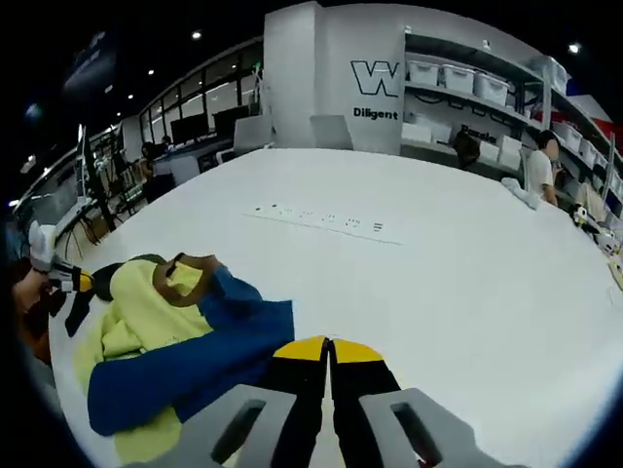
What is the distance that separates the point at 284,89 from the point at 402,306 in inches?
100.36

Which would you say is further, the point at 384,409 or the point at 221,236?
the point at 221,236

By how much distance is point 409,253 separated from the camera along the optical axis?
0.267m

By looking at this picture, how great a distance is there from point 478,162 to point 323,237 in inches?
77.47

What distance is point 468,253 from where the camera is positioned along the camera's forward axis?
25.9cm

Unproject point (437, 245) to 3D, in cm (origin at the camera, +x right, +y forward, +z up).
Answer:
(17.5, 28.0, -0.1)

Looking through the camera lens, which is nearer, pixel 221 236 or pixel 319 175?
pixel 221 236

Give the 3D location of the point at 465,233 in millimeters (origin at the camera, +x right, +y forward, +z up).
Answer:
(255, 303, 20)

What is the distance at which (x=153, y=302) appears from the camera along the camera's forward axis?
6.32 inches

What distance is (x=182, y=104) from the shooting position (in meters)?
3.033

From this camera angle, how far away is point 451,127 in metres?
1.557

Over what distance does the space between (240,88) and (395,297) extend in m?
3.974

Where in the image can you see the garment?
(185, 361)

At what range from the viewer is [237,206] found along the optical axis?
41.0 centimetres

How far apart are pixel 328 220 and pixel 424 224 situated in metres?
0.169

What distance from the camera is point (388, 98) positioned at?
5.960 ft

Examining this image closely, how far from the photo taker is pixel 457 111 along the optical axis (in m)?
1.566

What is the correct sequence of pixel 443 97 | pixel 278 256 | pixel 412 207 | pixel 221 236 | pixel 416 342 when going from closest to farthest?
1. pixel 416 342
2. pixel 278 256
3. pixel 221 236
4. pixel 412 207
5. pixel 443 97
